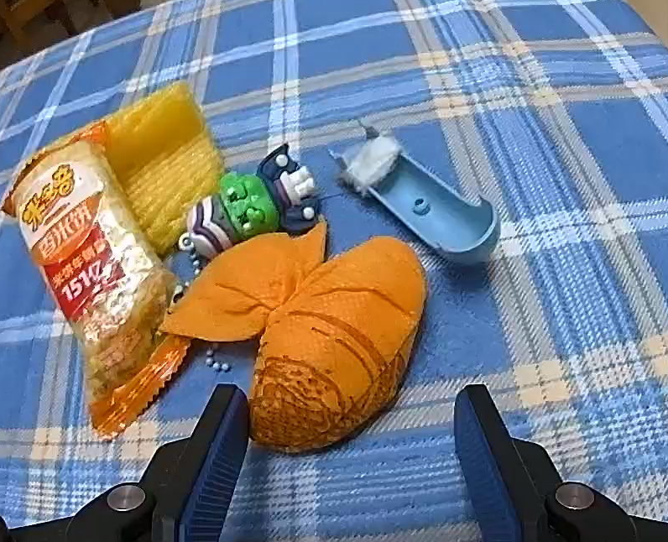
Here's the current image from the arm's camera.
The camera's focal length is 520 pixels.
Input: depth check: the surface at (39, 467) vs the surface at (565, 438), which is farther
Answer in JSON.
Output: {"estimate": "surface at (39, 467)"}
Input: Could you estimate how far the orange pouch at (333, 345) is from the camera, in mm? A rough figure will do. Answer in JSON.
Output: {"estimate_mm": 118}
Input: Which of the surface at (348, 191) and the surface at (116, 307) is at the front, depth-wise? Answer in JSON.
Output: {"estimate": "surface at (116, 307)"}
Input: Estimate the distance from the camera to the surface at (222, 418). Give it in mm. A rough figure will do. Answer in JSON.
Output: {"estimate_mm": 103}
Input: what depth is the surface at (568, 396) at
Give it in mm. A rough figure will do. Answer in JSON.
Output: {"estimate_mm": 120}
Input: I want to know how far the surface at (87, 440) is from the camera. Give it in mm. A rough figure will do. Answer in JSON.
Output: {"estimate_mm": 143}
